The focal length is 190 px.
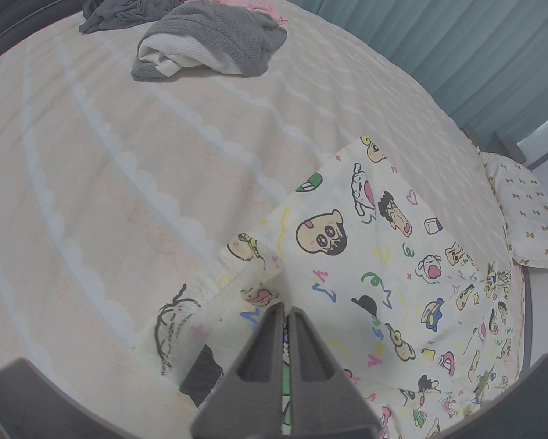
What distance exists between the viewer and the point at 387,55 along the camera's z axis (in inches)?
33.45

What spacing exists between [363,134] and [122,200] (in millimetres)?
299

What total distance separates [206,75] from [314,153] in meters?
0.179

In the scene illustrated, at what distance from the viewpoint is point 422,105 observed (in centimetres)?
51.8

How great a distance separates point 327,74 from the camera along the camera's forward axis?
0.308m

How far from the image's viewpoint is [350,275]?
142mm

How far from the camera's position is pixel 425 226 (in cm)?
21.2

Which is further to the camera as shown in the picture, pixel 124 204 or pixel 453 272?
pixel 453 272

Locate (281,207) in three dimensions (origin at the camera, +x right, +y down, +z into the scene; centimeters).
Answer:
(0.6, -1.0, 15.6)

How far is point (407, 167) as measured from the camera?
0.841 feet

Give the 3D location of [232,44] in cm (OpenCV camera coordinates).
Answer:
(-5.6, -21.9, 18.3)

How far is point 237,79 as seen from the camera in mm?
217

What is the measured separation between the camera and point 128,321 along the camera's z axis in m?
0.097

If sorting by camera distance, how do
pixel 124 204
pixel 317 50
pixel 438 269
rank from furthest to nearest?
pixel 317 50, pixel 438 269, pixel 124 204

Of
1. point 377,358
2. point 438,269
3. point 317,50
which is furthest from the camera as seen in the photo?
point 317,50

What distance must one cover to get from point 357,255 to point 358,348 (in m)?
0.075

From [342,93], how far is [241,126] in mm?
226

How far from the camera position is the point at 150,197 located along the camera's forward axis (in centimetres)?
13.1

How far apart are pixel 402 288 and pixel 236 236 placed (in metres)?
0.168

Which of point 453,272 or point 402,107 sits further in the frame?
point 402,107

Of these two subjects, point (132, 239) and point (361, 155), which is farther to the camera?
point (361, 155)

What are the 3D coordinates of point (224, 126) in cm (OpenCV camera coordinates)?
(-5.1, -9.2, 17.6)

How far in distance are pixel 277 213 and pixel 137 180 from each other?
117 millimetres
